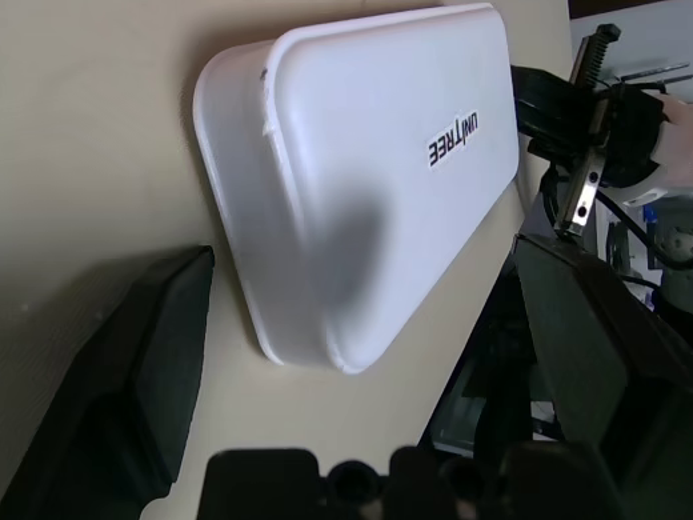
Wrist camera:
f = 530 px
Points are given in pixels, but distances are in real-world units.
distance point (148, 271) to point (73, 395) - 38 mm
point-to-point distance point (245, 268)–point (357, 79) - 55 mm
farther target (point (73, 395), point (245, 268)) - point (245, 268)
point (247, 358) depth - 146 mm
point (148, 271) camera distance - 108 mm
